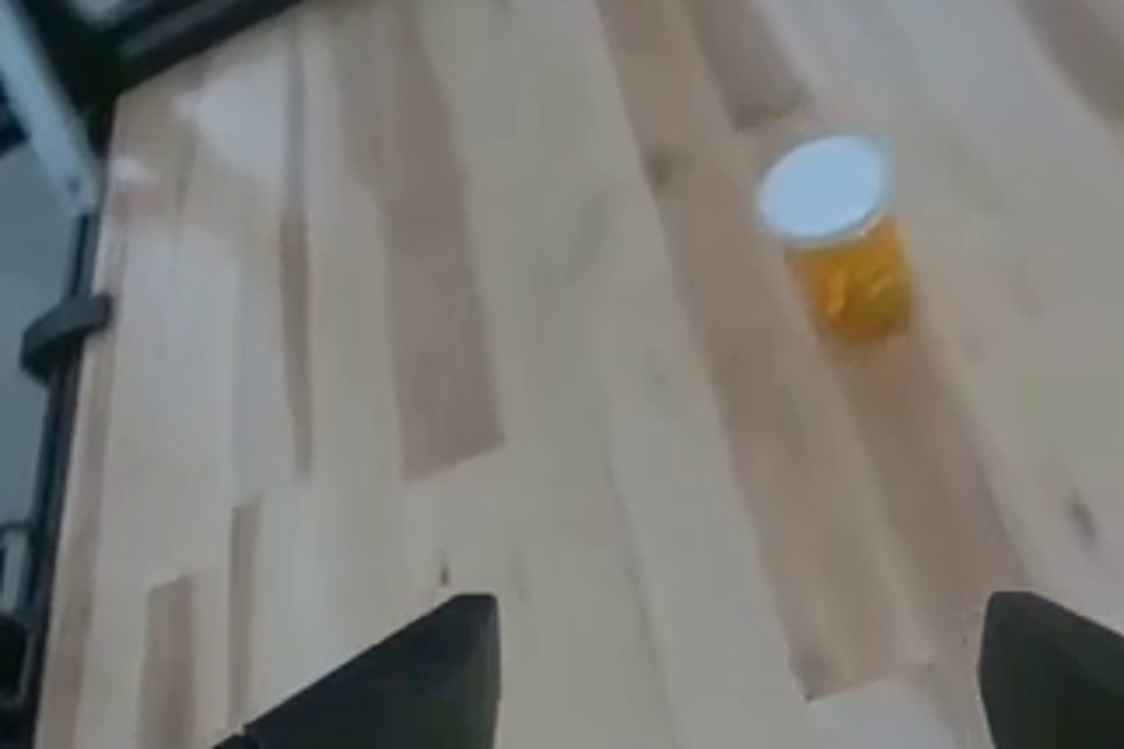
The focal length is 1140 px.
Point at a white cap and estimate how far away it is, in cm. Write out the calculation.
Location: (821, 201)
Edge pixels: (758, 190), (887, 190)
Span in the image = 887 - 758 = 129 px
Real span ≈ 4.5 cm
Distance = focal length · real span / span in the image = 1140 · 4.5 / 129 = 39.8 cm
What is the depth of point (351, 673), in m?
0.086
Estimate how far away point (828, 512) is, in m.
0.395
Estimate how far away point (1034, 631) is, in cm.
9.4
